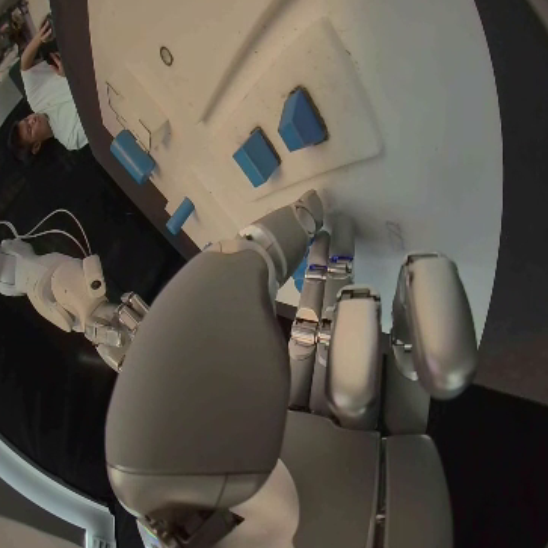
[INFO] depth reading for the point at (184, 86): 11.8 cm
[INFO] nearer of the point at (417, 144) and the point at (231, 115): the point at (417, 144)
[INFO] camera-to-point at (200, 68) distance: 10.2 cm
[INFO] the point at (400, 206) observed depth: 10.2 cm
[INFO] the point at (357, 213) depth estimate: 12.6 cm
[INFO] the point at (429, 192) observed depth: 8.5 cm
